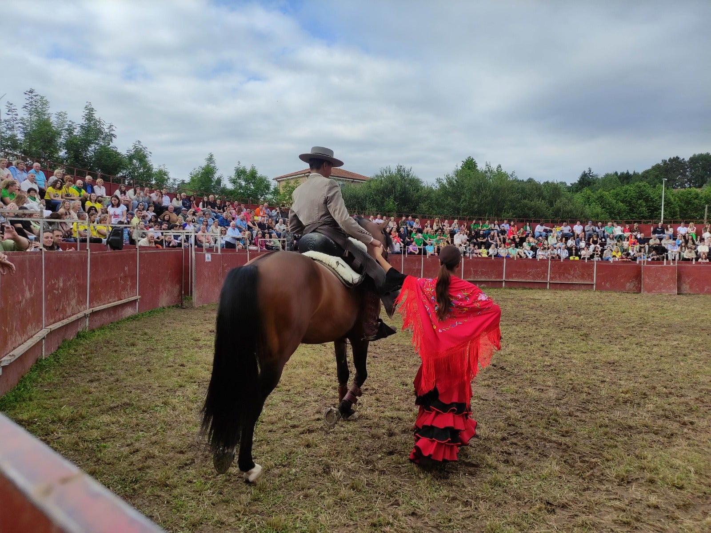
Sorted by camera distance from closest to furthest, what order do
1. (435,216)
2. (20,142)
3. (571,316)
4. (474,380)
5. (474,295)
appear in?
(474,295) < (474,380) < (571,316) < (20,142) < (435,216)

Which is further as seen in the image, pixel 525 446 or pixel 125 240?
pixel 125 240

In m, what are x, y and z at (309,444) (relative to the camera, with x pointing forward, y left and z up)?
(4.34, 0.40, -1.54)

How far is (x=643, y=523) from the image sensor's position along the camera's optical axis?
3.20 metres

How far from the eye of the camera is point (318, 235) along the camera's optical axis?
15.3 ft

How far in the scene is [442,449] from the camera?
3850mm

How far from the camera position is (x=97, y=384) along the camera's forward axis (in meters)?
5.73

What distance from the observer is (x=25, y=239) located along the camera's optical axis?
6.88 m

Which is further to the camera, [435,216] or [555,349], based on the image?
[435,216]

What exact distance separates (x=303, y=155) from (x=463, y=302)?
2.18 m

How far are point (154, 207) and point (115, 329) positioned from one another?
26.6 ft

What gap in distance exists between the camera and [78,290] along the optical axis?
8.00 m

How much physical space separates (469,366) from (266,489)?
1.76 meters

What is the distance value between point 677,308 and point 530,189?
37326 millimetres

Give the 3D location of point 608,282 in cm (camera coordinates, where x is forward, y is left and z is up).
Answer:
(1875, -948, -58)

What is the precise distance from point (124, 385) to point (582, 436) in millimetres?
4890

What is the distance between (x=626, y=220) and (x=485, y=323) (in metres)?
40.4

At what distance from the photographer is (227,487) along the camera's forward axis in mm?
3576

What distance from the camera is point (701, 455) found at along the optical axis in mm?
4188

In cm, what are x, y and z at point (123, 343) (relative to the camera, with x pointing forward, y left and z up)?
(780, 361, -120)

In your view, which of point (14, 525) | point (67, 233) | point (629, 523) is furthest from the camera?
point (67, 233)

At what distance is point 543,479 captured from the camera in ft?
12.4
